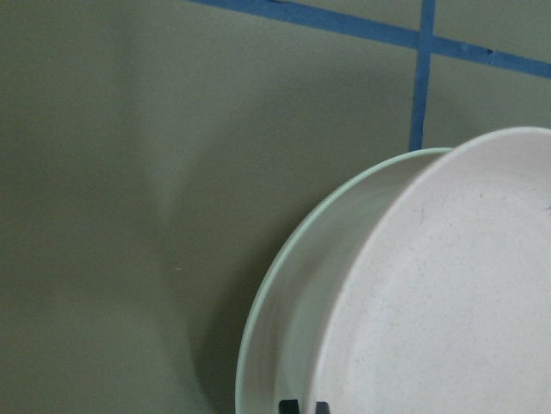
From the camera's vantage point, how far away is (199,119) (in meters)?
0.184

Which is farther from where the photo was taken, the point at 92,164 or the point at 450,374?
the point at 450,374

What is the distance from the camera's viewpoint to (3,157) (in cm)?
15.8

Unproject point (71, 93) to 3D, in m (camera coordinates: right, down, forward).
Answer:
(-0.084, -0.047, 0.164)

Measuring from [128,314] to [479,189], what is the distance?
0.178m

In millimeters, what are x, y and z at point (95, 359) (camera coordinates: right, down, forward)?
(-81, 68, 181)

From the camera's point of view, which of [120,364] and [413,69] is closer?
[120,364]

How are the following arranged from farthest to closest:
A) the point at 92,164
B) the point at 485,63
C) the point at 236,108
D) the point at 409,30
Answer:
the point at 485,63 → the point at 409,30 → the point at 236,108 → the point at 92,164

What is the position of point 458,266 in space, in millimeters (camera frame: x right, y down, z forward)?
(91, 29, 200)

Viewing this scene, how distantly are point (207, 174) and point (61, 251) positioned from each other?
0.071 metres

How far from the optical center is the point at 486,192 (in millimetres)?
198

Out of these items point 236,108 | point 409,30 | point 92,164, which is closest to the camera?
point 92,164

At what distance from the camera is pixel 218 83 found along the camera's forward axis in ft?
0.609

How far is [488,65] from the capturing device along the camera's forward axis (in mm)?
246

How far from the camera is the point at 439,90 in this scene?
234 mm

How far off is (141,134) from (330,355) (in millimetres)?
127

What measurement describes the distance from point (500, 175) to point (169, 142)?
160mm

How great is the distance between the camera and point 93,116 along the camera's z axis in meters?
0.168

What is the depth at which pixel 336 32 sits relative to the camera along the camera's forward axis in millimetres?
205

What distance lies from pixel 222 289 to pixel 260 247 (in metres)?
0.028

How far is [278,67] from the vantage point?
0.642 feet

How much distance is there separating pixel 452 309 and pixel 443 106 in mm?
118
